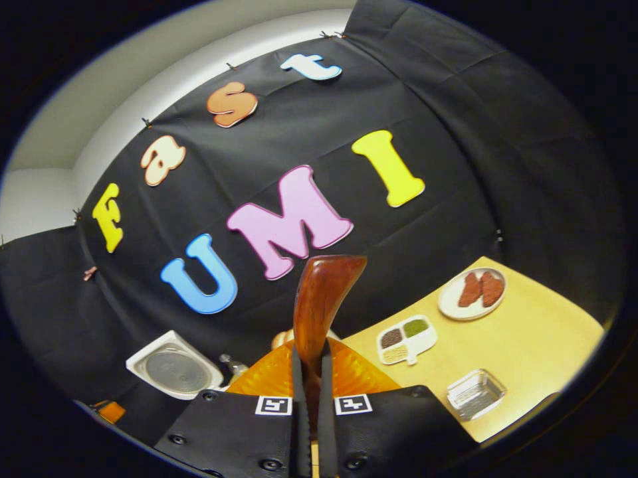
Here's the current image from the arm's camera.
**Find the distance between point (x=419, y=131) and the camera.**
About 26.7 inches.

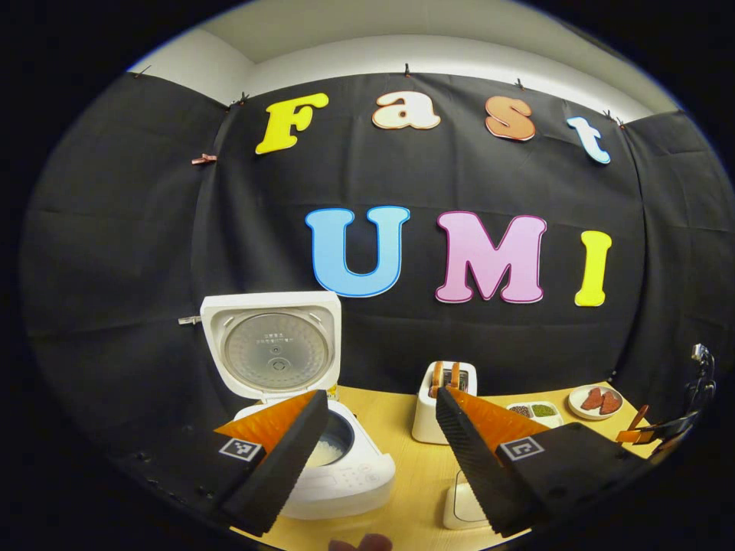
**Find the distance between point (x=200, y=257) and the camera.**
About 32.0 inches.

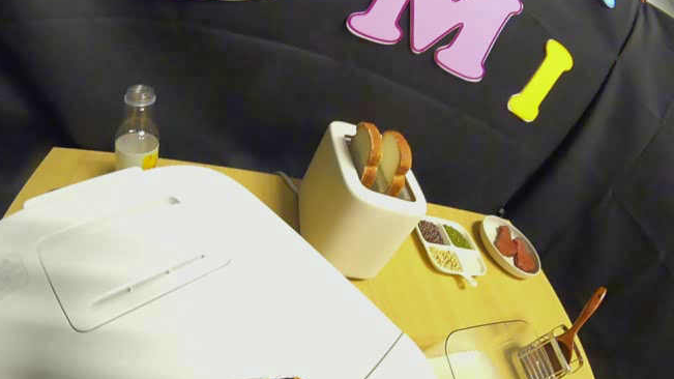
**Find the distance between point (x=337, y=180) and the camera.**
About 16.7 inches.

